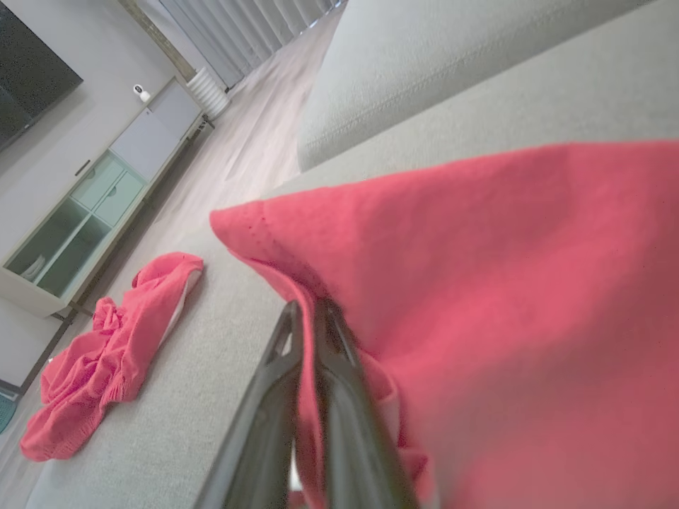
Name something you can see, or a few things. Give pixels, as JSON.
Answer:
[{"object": "folded garment", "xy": [561, 318]}]

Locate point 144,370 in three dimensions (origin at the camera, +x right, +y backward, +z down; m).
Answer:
(-0.185, -0.307, 0.109)

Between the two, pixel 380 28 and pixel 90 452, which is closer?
pixel 90 452

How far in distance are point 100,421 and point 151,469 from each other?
0.133 metres

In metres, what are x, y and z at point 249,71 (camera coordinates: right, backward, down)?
(-0.945, -3.697, -1.911)

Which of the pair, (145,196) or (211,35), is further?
(211,35)

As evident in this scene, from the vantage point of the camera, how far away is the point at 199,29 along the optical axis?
3.451 metres

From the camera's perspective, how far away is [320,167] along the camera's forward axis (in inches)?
16.02

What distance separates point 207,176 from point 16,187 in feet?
3.676

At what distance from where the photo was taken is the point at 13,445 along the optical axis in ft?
4.363

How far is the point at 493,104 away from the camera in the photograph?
27.6cm

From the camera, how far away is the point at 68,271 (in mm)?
1830

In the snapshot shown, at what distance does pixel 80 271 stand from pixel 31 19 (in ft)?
6.103

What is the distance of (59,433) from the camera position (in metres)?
0.301

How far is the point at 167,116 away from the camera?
2.634 meters

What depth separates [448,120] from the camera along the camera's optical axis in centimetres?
30.2

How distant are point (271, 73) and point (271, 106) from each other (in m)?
0.929

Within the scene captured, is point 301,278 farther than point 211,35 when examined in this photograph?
No
